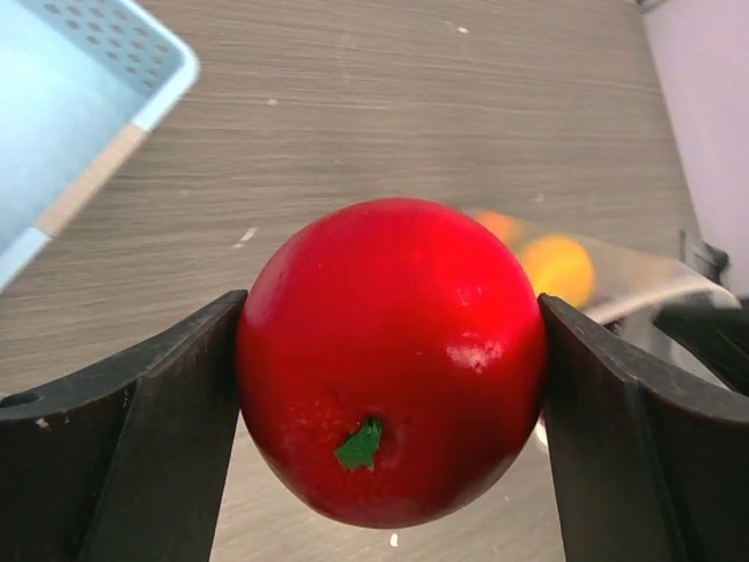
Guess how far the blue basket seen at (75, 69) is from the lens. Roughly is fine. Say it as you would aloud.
Three hundred sixty-seven millimetres
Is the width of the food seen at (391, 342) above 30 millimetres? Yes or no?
Yes
